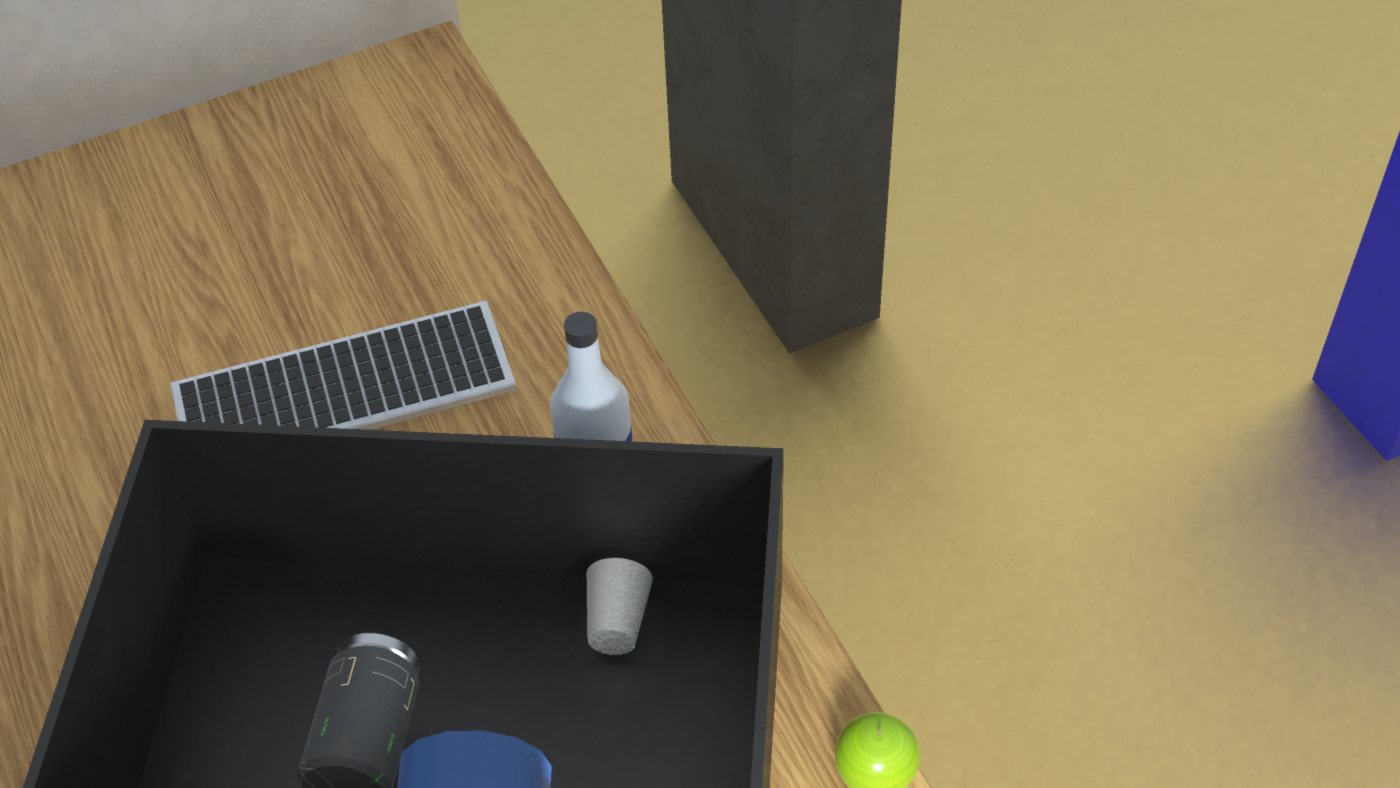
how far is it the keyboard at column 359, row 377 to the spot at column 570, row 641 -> The distance from the keyboard at column 359, row 377 to the spot at column 570, row 641 is 0.41 m.
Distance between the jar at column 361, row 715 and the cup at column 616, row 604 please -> The cup at column 616, row 604 lies at a distance from the jar at column 361, row 715 of about 0.29 m.
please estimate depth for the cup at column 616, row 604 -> The cup at column 616, row 604 appears at a camera distance of 1.82 m.
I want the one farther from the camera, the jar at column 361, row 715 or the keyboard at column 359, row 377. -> Of the two, the jar at column 361, row 715 and the keyboard at column 359, row 377, the farther is the keyboard.
